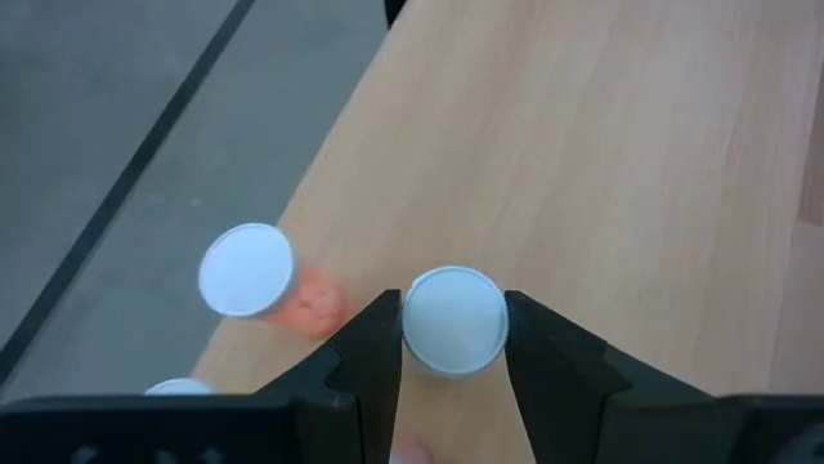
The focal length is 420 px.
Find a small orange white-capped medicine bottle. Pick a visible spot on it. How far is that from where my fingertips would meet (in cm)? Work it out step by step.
Where the fingertips would meet: pixel (454, 308), depth: about 11.0 cm
Small orange white-capped medicine bottle: pixel (262, 284), depth: about 10.8 cm
Ahead = object depth - fingertip depth = 10.8 - 11.0 = -0.2 cm
Right of the fingertips: about -5.0 cm
Down from the fingertips: about -0.7 cm
Straight-line distance = sqrt(ahead^2 + right^2 + down^2) = sqrt((-0.2)^2 + (-5.0)^2 + (-0.7)^2) = 5.1 cm
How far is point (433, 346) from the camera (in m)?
0.095
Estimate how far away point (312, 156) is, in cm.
135.2
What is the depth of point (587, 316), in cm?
15.6
